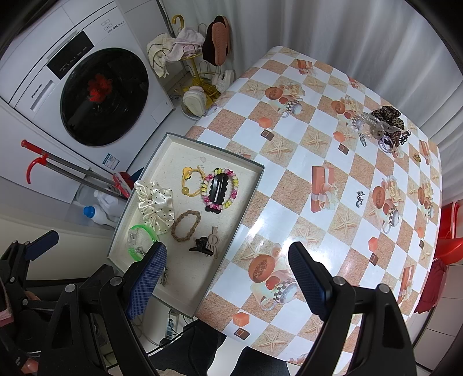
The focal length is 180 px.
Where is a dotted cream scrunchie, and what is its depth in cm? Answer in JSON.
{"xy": [156, 202], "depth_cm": 29.0}
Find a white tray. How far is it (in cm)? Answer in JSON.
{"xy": [192, 270], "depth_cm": 29.6}
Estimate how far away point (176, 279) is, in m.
0.295
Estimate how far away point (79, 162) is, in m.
0.650
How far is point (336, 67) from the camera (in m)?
0.523
